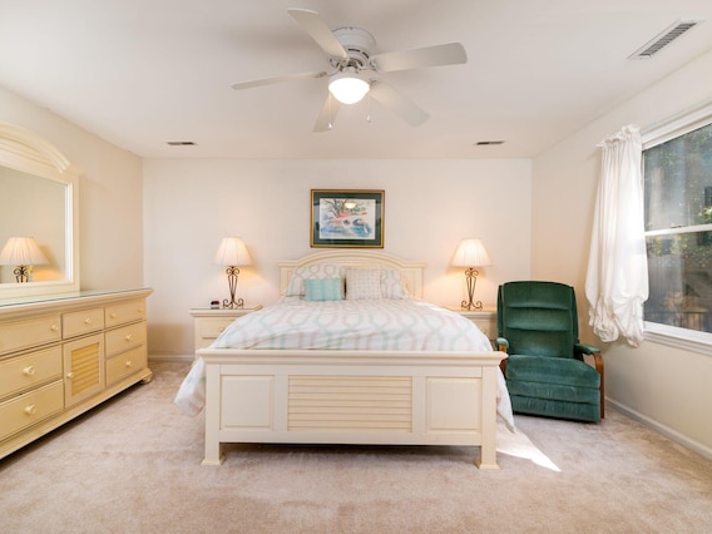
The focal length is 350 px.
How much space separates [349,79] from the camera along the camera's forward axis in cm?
180

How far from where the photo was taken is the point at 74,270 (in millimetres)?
3029

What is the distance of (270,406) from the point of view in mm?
2071

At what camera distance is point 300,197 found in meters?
4.27

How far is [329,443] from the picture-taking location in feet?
6.90

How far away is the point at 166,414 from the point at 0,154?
2207 mm

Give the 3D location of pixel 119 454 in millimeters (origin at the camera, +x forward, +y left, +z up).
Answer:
(2141, 1466, -1162)

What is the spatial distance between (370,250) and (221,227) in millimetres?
1844

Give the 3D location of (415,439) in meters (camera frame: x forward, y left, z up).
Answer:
(2.08, -0.35, -1.02)

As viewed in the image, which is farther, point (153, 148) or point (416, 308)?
point (153, 148)

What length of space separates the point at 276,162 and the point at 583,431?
156 inches

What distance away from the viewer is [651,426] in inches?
101

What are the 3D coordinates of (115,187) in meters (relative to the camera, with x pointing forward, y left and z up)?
(3.75, 2.61, 0.86)

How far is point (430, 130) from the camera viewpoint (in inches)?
132

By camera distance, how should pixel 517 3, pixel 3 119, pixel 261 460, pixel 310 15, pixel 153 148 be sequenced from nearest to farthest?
1. pixel 310 15
2. pixel 517 3
3. pixel 261 460
4. pixel 3 119
5. pixel 153 148

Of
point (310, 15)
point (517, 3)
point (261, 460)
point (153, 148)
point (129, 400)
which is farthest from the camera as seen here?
point (153, 148)

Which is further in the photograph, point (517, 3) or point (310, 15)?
point (517, 3)

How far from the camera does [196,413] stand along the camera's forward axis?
2.12 meters

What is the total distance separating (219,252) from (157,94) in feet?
5.68

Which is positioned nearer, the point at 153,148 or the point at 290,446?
the point at 290,446

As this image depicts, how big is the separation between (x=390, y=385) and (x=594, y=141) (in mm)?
2862

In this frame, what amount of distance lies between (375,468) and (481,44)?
8.22 ft

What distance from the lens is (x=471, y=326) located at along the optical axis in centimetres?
226
